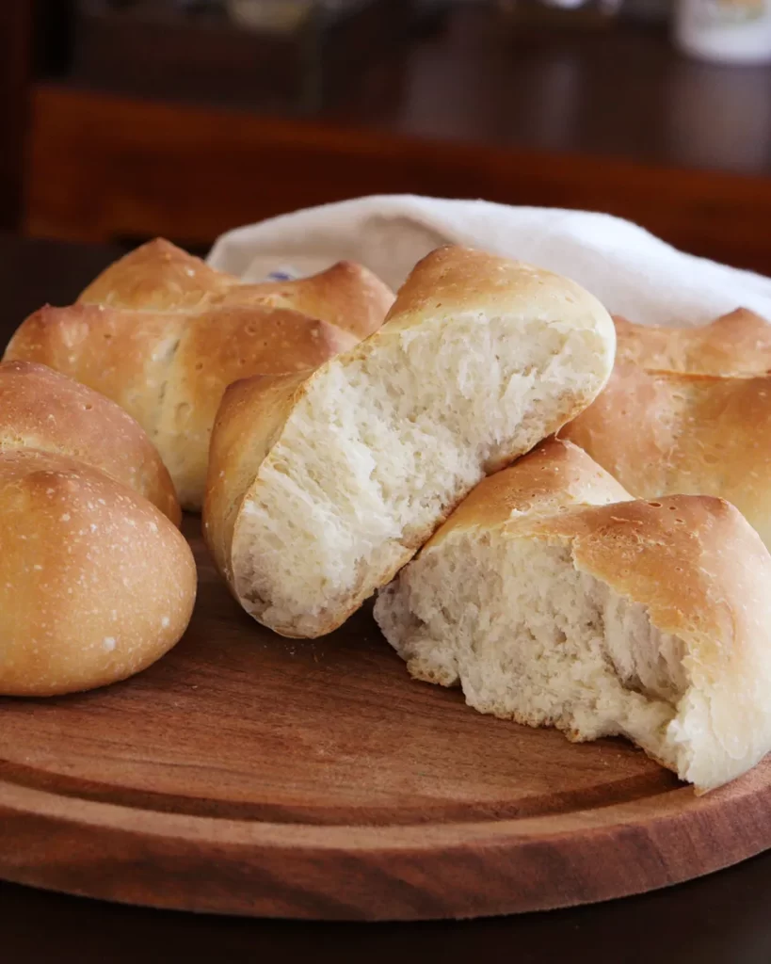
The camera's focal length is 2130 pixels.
Need depth of the bread roll at [393, 433] from the camera.
=> 17.7 inches.
Estimate the camera's range to the surface at [59, 823].
=> 15.3 inches.
What distance is the surface at [228, 317] from the camera at?
=> 20.4 inches.
How far is the bread roll at [393, 433] from the surface at [228, 317]?
=> 3.4 inches.
How far into the scene is the surface at [509, 822], counting from the camera?
=> 15.7 inches.
In this picture, how far from the camera is the surface at [709, 620]?
=> 16.1 inches.
